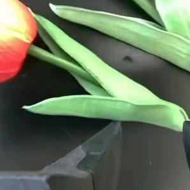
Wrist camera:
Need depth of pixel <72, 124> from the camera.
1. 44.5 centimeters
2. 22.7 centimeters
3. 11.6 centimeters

3.

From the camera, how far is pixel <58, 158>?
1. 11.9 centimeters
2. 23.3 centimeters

1.

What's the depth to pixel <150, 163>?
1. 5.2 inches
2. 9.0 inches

1.

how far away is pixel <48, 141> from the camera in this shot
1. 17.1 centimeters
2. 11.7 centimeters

2.

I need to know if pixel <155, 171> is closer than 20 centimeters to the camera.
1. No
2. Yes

2.

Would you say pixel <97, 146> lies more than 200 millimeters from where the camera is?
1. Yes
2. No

2.

